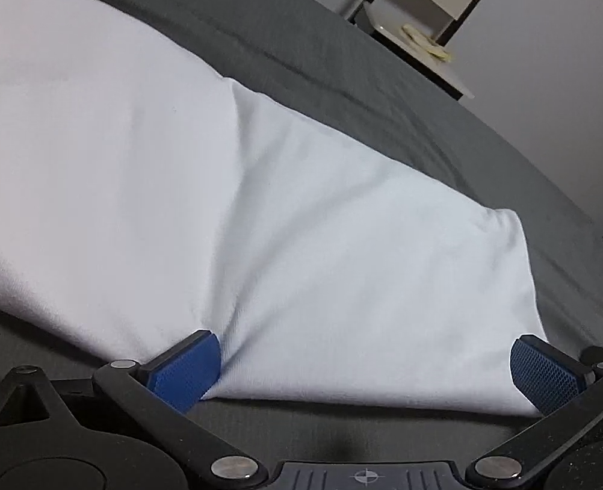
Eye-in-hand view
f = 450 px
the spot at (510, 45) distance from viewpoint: 1.59 m
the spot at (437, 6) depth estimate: 1.46 m
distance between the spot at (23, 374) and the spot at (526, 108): 2.09 m
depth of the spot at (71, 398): 0.09 m
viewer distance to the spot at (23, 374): 0.09 m
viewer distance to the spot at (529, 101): 1.75 m
